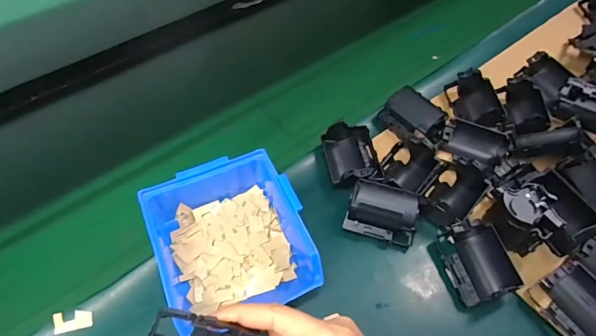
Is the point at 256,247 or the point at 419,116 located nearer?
the point at 256,247

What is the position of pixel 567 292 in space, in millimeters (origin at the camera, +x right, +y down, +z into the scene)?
(250, 115, 363)

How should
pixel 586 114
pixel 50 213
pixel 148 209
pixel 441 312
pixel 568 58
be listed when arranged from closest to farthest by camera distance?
pixel 148 209 → pixel 441 312 → pixel 50 213 → pixel 586 114 → pixel 568 58

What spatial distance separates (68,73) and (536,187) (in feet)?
1.861

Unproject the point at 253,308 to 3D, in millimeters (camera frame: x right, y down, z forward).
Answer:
(-28, 88, 247)

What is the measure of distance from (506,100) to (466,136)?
0.097 metres

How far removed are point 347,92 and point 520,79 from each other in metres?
0.216

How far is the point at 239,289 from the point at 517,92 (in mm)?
415

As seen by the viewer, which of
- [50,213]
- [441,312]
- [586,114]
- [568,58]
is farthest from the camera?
[568,58]

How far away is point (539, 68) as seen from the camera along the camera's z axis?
1.721ft

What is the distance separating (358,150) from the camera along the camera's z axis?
44.3 centimetres

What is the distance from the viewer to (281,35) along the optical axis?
707 mm

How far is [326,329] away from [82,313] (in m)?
0.235

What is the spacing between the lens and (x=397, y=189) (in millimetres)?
389

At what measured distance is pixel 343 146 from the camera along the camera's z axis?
0.449m

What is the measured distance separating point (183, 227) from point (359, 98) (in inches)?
11.50

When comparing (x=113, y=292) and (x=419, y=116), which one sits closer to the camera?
(x=113, y=292)

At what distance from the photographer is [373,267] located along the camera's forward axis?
1.323 ft

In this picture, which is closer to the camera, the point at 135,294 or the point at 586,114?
the point at 135,294

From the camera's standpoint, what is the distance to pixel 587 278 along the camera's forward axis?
35.7 centimetres

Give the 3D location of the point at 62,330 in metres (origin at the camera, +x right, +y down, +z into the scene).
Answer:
(-0.202, 0.139, 0.335)

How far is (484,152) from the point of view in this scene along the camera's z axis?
45.7 cm

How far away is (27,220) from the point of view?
16.39 inches
